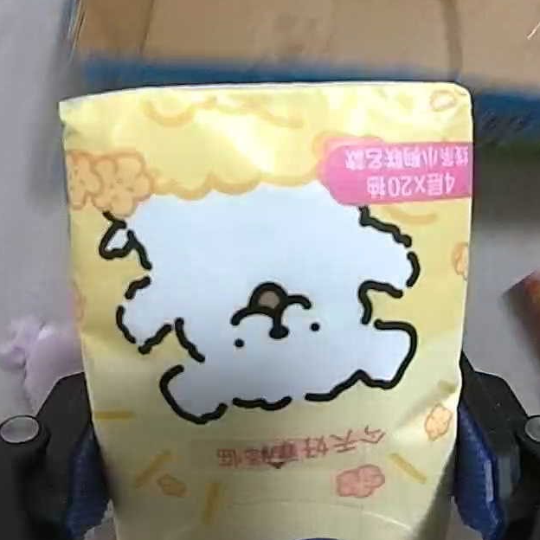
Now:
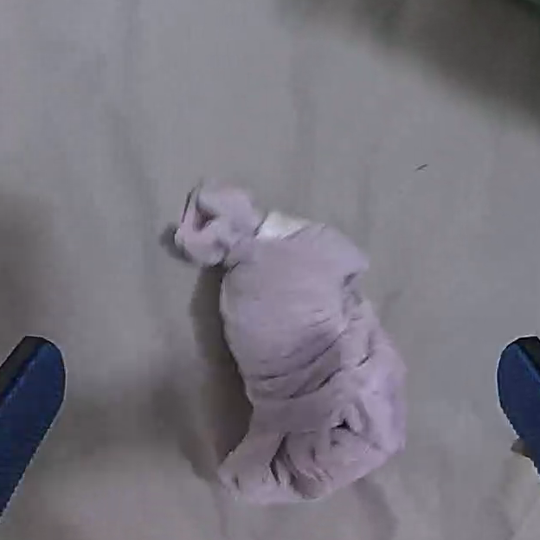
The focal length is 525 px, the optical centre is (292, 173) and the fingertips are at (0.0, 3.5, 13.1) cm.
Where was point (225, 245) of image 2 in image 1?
[22, 349]
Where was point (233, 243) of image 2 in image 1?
[25, 347]
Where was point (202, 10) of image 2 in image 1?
out of view
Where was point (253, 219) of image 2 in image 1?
[35, 329]
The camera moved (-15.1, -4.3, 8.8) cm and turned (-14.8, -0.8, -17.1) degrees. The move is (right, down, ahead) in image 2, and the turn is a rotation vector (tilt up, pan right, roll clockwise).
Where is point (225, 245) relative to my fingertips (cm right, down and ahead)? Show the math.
Same point in image 1: (22, 349)
Lens distortion: too large to triangulate
Depth by eye ~ 22.2 cm
Right of the camera = (x - centre x) * depth / focal length = (225 - 292) * 22.2 / 525 = -2.8 cm
Down from the camera = (y - centre y) * depth / focal length = (245 - 173) * 22.2 / 525 = 3.0 cm
From the fingertips = (right, down, depth) - fingertips = (-2.8, 3.0, 22.2) - (0.0, 3.5, 13.1) = (-2.8, -0.5, 9.1) cm
Would the fingertips close on that exact spot? no
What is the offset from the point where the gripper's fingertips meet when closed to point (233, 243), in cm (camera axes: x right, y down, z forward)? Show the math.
Same point in image 1: (25, 347)
Lens distortion: too large to triangulate
Depth by eye ~ 22.0 cm
Right of the camera = (x - centre x) * depth / focal length = (233 - 292) * 22.0 / 525 = -2.5 cm
Down from the camera = (y - centre y) * depth / focal length = (243 - 173) * 22.0 / 525 = 2.9 cm
From the fingertips = (right, down, depth) - fingertips = (-2.5, 2.9, 22.0) - (0.0, 3.5, 13.1) = (-2.5, -0.6, 8.9) cm
Would the fingertips close on that exact spot? no
